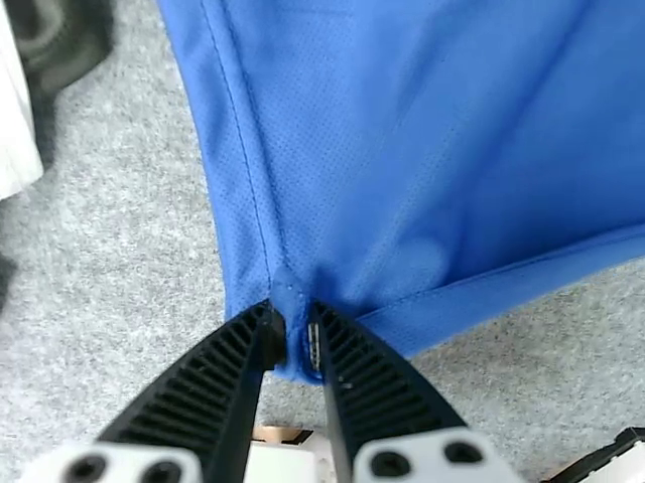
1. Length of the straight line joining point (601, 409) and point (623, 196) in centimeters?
13.3 cm.
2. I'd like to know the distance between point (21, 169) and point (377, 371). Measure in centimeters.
15.4 cm.
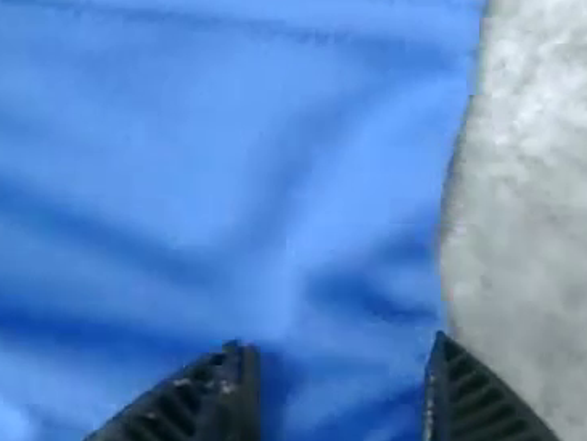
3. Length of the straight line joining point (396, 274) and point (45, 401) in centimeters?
6.5 cm.
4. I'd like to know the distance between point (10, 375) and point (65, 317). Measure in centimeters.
1.4 cm.
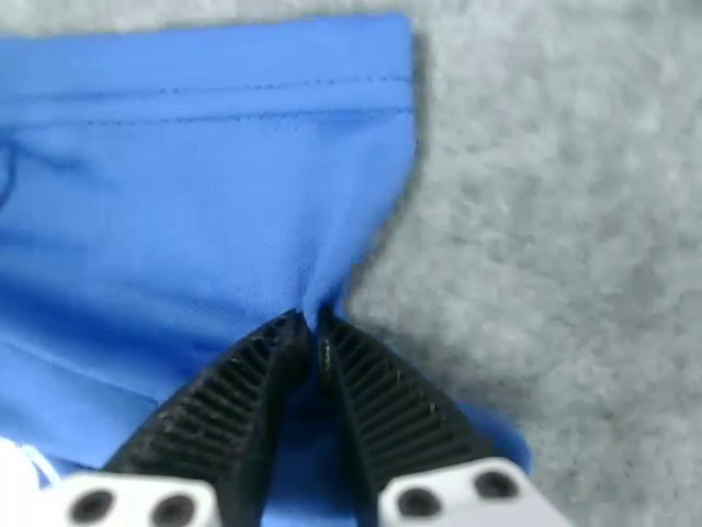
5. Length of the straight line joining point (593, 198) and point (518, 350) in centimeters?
4.0 cm.
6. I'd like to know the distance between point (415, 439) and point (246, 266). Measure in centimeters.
5.8 cm.
